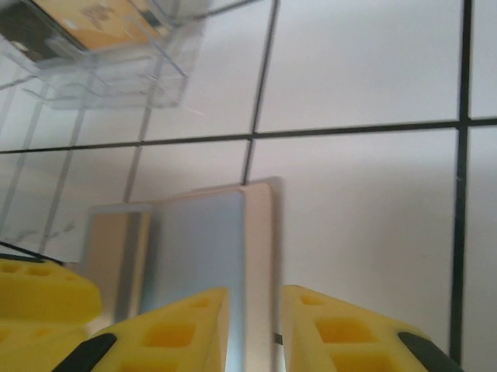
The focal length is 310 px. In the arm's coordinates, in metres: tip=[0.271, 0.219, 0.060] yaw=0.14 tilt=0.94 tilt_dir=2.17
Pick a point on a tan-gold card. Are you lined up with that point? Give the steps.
Tan-gold card: pixel (97, 16)
Going straight down, the gripper lands at: (315, 301)
Gap right in the image ~ -0.116 m
Gap up in the image ~ 0.184 m
Image right, in the arm's axes = (cos(yaw), sin(yaw)) = (cos(0.14), sin(0.14)) = (0.990, 0.140)
Image up, in the arm's axes = (-sin(yaw), cos(yaw)) = (-0.140, 0.990)
Move = gap right * image right + gap up * image up = -0.116 * (0.990, 0.140) + 0.184 * (-0.140, 0.990) = (-0.141, 0.166) m
New position = tip + move = (0.271, 0.219) + (-0.141, 0.166) = (0.130, 0.385) m
Distance to move = sqrt((-0.141)**2 + 0.166**2) = 0.218 m
Lined up (within 0.02 m)? 0.218 >= 0.02, so no
